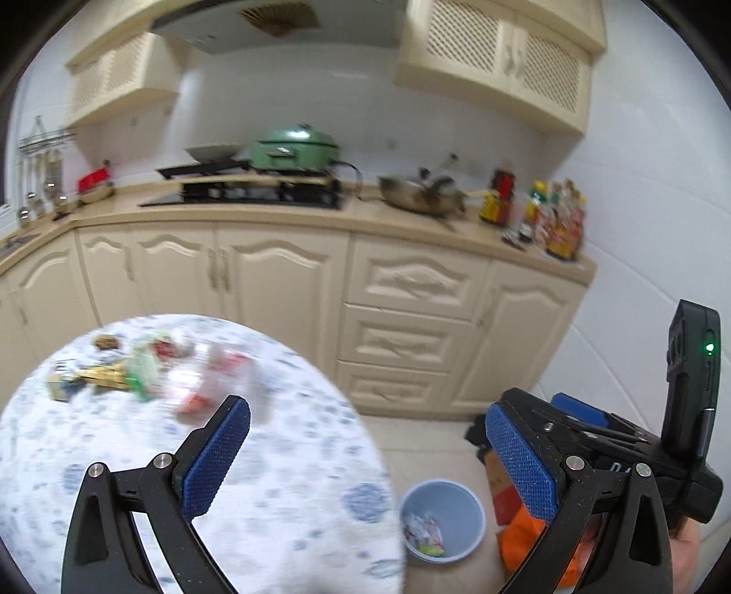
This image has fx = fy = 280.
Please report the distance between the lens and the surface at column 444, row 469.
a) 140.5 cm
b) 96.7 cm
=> b
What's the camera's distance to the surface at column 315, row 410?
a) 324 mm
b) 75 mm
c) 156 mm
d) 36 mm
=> a
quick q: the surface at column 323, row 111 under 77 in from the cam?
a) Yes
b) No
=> a
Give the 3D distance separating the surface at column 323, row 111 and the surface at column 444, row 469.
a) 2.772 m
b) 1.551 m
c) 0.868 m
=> b
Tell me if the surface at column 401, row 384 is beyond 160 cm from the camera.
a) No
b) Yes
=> a
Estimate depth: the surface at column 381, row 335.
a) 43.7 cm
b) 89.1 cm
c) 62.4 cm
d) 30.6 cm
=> b
